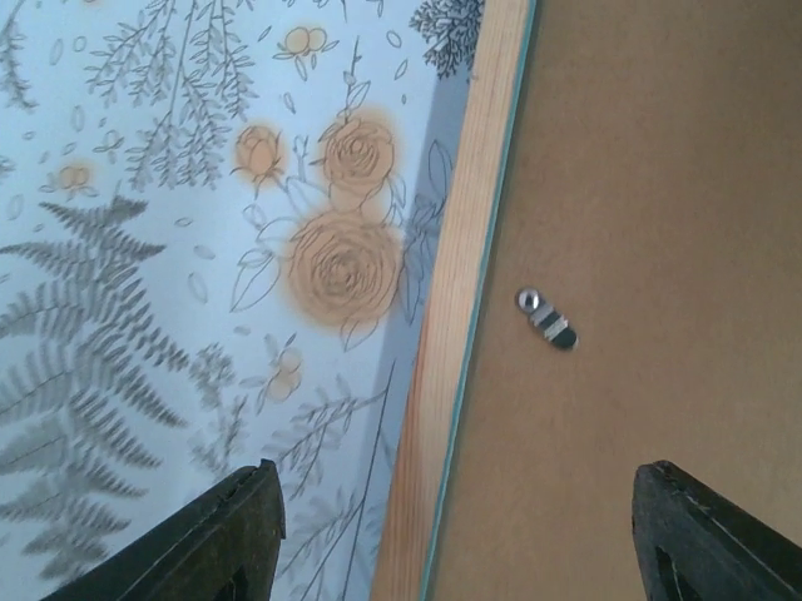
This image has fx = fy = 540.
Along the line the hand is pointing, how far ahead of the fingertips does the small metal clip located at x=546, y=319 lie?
0.077 m.
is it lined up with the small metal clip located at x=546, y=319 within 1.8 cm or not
No.
